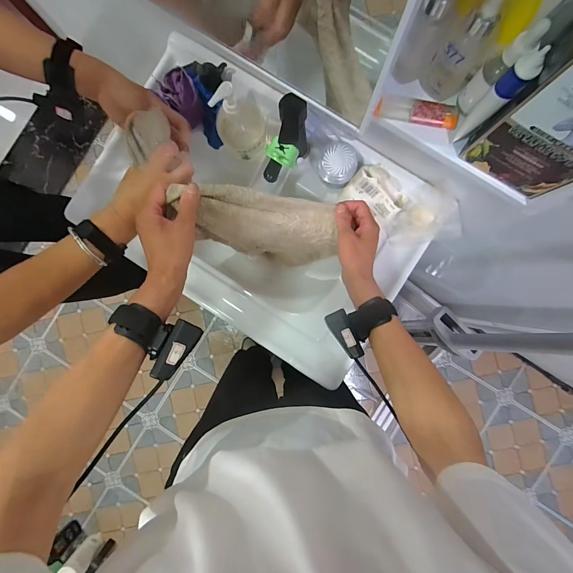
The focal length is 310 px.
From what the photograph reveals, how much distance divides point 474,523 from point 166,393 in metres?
1.331

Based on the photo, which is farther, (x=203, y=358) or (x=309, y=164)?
(x=203, y=358)

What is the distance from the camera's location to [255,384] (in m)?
0.787

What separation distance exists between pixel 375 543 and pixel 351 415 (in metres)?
0.234

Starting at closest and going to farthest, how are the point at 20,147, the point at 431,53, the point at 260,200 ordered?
the point at 431,53 < the point at 260,200 < the point at 20,147

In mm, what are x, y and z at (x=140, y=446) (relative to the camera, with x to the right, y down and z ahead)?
(-631, 691, 1358)

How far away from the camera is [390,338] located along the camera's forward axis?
38.9 cm

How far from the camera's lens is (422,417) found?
33.9cm

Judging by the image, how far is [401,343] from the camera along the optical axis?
1.241 feet

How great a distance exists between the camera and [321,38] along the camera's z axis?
0.423 meters

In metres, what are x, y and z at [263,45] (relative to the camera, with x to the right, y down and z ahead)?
(-0.036, -0.373, 0.487)

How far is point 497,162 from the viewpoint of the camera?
0.300 metres

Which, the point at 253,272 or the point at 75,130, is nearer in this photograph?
the point at 253,272

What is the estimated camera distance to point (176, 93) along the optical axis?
21.81 inches

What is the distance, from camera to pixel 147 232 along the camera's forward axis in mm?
366

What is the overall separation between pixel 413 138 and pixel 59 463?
1.506 ft

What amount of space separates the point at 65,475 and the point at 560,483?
1.796m

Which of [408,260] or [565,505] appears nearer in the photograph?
[408,260]

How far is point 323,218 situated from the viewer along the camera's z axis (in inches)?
18.68

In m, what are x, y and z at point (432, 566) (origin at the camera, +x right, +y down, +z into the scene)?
(0.092, 0.175, 0.197)

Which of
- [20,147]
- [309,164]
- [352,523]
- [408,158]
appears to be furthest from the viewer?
[20,147]

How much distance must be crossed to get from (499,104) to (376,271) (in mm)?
344

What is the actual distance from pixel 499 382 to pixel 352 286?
125.3 centimetres
